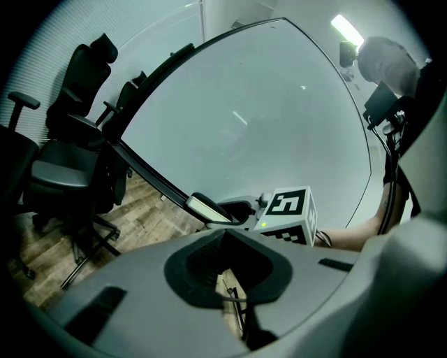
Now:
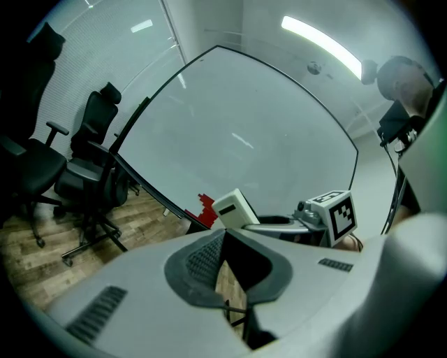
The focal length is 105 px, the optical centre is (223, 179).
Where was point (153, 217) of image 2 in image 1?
[150, 204]
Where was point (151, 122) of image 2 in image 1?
[189, 89]
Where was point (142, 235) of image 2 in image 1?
[143, 228]
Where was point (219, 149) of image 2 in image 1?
[292, 161]
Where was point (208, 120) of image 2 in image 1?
[284, 115]
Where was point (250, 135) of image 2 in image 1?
[319, 149]
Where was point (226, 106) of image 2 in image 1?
[303, 102]
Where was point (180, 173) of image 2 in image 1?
[241, 187]
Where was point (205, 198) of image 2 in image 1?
hidden
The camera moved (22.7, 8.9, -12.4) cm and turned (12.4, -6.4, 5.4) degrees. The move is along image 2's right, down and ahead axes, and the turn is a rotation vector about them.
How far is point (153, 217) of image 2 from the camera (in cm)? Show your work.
Match in image 1: (150, 204)
Lens distortion: too large to triangulate
Depth by eye ≈ 113.9 cm
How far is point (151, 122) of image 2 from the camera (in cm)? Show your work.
Match in image 1: (189, 89)
Lens distortion: too large to triangulate
Depth by eye ≈ 35.7 cm
